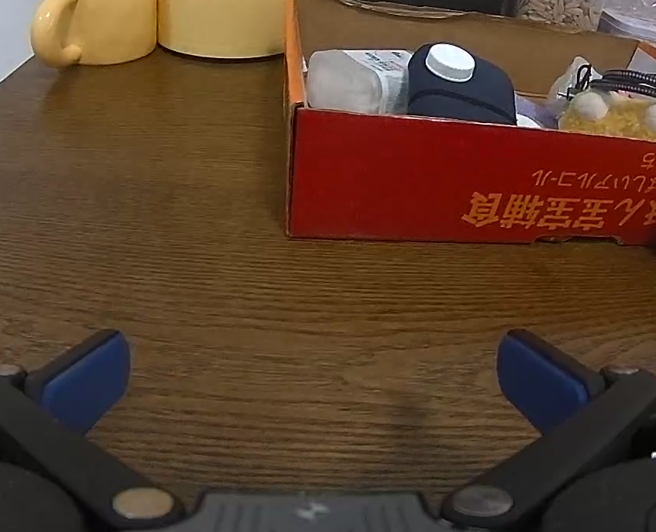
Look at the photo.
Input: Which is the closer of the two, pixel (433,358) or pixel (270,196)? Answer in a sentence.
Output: Pixel (433,358) is the nearer one.
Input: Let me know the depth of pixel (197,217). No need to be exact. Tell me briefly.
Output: Around 0.29 meters.
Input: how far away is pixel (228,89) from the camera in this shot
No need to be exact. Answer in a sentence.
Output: It's 0.43 meters away.
